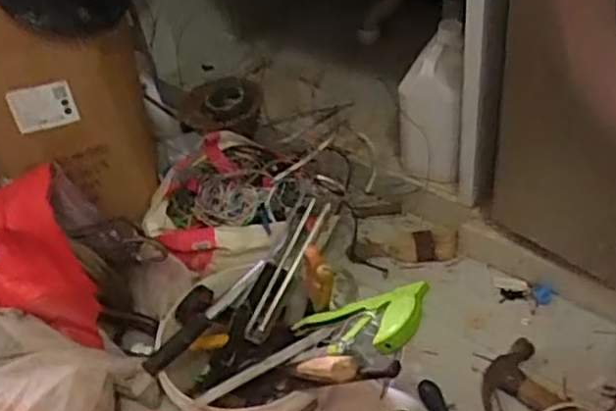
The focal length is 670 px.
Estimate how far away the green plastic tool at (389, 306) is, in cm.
76.8
